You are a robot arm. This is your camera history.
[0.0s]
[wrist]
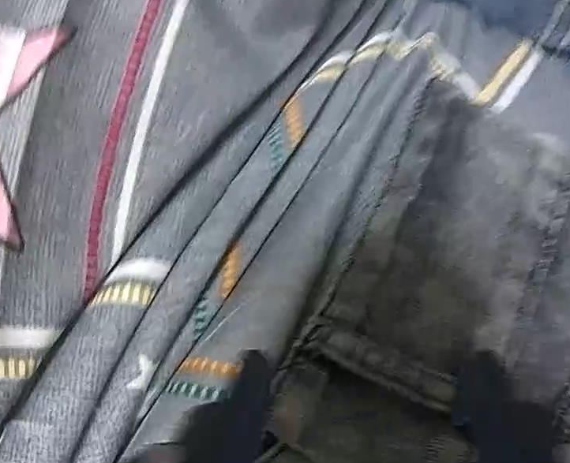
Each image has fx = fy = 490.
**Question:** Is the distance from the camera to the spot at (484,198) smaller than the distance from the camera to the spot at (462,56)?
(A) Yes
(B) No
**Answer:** A

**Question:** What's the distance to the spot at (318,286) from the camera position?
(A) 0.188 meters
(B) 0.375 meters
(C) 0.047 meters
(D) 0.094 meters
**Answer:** A

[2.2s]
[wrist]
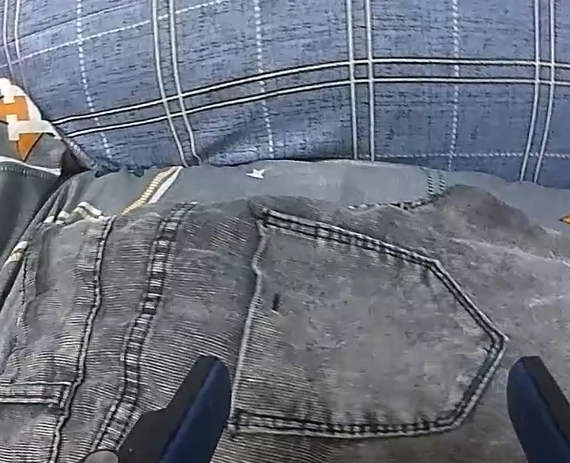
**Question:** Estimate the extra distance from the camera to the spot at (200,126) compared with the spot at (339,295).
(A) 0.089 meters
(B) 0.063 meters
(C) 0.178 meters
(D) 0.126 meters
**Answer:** C

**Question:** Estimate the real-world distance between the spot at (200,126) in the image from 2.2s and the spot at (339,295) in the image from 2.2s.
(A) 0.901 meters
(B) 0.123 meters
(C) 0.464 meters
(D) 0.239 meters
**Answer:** D

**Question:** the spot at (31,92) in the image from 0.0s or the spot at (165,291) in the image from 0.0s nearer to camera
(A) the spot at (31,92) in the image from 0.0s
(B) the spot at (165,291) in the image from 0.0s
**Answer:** A

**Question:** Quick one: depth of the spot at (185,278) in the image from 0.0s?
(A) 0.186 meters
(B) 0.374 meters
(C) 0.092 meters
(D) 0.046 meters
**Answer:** A

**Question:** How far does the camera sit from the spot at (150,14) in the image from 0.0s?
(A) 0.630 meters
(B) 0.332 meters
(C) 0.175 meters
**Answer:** C

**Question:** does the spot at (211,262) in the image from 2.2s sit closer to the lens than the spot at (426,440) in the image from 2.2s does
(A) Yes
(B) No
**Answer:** B

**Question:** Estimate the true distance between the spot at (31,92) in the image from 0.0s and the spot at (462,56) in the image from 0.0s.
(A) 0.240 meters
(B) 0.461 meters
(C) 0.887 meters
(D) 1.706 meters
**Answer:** A

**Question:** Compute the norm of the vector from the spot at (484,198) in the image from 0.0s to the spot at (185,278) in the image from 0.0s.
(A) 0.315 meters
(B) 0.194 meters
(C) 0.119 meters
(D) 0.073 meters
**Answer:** C

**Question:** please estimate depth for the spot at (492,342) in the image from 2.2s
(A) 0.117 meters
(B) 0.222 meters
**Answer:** B

